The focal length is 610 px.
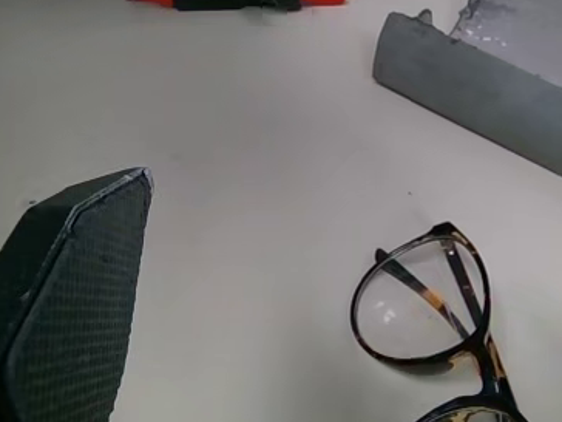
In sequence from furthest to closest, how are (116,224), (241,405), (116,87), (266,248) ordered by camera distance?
(116,87) → (266,248) → (241,405) → (116,224)

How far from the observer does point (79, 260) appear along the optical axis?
7.4 cm

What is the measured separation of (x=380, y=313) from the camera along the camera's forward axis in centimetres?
21.6

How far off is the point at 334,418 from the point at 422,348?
0.130ft

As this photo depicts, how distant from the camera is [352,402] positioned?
0.190 m

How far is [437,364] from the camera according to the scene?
0.199 metres

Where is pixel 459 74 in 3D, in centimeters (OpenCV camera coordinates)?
(8.7, -6.6, 29.0)

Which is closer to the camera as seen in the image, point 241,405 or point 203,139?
point 241,405

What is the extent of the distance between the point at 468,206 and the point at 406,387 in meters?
0.094

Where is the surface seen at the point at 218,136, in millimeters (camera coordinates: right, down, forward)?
(-29, -35, 284)

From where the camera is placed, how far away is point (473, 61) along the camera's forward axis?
282 mm

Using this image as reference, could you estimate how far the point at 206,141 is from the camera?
0.281m

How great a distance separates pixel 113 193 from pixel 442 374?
0.146 meters

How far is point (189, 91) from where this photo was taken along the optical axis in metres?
0.310

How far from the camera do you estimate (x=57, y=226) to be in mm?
73

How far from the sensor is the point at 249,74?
0.326 metres

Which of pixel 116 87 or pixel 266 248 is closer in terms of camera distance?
pixel 266 248

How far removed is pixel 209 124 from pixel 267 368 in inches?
5.23

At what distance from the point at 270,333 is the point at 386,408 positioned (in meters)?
0.044

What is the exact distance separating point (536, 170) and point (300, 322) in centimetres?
14.3

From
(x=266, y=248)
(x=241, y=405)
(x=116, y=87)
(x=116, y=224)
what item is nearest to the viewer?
(x=116, y=224)

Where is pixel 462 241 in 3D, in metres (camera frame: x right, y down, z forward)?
(0.068, 0.011, 0.229)

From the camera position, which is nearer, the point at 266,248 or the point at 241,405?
the point at 241,405
